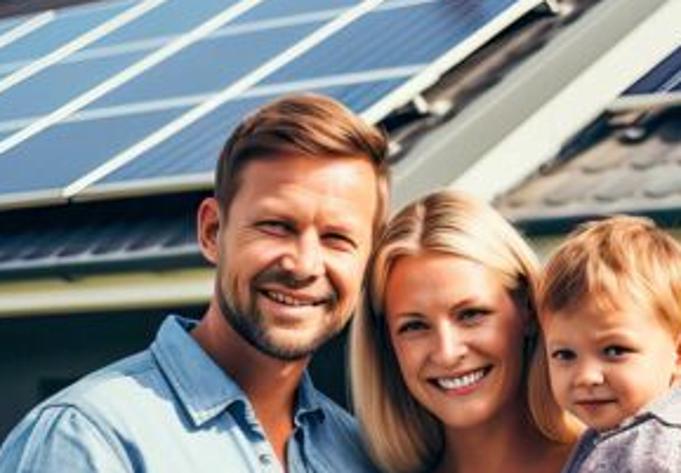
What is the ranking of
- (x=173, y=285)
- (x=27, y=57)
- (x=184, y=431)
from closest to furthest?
(x=184, y=431)
(x=173, y=285)
(x=27, y=57)

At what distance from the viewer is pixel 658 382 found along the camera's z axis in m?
2.63

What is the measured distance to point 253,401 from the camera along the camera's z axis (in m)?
2.54

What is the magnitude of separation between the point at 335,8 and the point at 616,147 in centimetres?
229

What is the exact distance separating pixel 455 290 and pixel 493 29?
5368 mm

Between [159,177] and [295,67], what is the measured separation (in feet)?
4.25

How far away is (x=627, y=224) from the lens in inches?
107

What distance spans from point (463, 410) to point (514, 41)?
227 inches

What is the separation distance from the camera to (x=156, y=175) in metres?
7.10

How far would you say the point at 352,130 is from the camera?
2.53 m

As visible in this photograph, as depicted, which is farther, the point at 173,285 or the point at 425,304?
the point at 173,285

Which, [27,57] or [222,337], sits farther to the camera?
[27,57]

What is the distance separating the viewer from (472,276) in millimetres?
2632

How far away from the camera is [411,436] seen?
2749 mm

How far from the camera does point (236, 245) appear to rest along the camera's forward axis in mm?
2479

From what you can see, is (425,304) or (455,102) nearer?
(425,304)

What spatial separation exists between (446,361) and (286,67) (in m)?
5.59

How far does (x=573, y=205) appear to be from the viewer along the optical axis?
6.78 m

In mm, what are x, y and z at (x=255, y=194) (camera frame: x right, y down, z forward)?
(-142, -70, 2489)

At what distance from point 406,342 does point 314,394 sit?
21 centimetres

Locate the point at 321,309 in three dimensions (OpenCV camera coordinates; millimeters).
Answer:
(-32, 123, 2479)

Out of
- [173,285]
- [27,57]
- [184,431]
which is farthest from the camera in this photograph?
[27,57]

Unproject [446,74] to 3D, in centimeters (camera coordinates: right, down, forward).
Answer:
(56, -85, 783)
